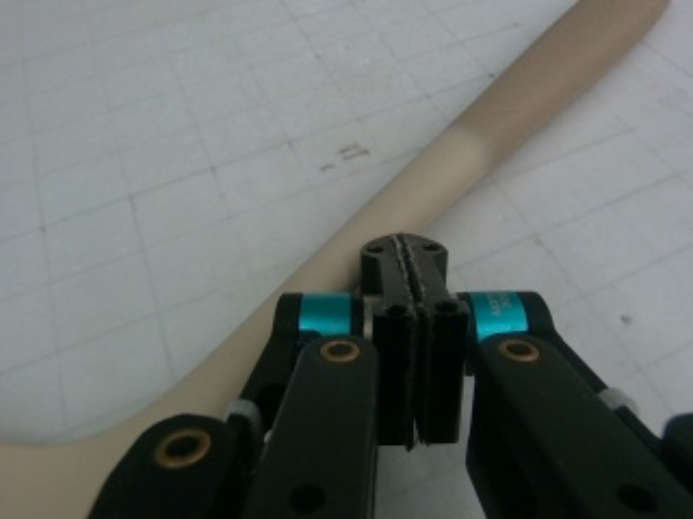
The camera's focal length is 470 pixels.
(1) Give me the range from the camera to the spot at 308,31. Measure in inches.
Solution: Roughly 6.7in
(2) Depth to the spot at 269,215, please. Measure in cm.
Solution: Roughly 12.7cm
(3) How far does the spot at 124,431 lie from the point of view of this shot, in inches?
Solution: Roughly 3.6in
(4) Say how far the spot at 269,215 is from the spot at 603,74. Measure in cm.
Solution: Roughly 11.5cm
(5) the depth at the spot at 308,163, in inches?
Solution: Roughly 5.4in
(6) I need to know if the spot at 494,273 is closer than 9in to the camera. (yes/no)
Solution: Yes
